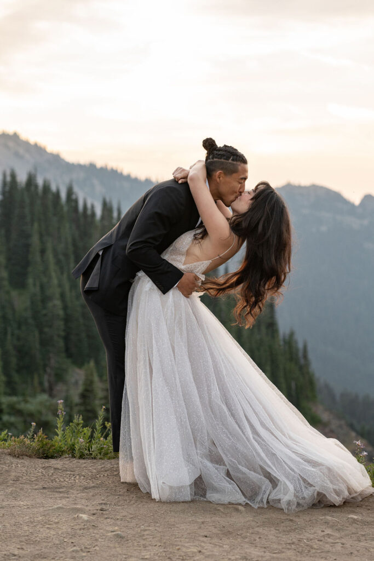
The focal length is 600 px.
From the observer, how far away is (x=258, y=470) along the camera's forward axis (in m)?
3.93

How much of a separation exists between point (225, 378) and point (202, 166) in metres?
1.53

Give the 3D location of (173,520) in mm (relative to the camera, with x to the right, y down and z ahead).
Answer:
(-79, 1382, 3469)

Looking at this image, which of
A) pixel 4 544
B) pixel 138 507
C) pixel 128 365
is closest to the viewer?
pixel 4 544

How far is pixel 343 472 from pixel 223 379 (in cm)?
102

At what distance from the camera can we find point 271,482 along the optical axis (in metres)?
3.91

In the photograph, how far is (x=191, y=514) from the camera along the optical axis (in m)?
3.59

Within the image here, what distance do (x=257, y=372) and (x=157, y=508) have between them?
4.41 ft

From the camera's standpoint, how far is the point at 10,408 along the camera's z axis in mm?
67188

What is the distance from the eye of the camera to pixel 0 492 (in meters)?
4.14

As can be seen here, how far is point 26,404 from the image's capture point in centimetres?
6775

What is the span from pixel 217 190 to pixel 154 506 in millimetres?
2190

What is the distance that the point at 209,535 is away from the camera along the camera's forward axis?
10.5 ft

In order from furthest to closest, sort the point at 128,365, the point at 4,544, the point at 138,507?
the point at 128,365 > the point at 138,507 > the point at 4,544

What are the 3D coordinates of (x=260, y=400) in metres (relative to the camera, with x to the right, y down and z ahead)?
(0.53, 0.86, 4.32)

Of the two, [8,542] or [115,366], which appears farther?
[115,366]

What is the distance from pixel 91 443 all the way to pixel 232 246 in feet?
8.60

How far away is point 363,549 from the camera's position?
307 centimetres

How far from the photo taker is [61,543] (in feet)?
9.91

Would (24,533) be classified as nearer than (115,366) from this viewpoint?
Yes

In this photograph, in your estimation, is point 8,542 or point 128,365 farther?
point 128,365

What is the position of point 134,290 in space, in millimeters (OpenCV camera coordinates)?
(-397, 72, 4543)

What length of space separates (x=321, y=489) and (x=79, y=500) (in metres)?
1.57
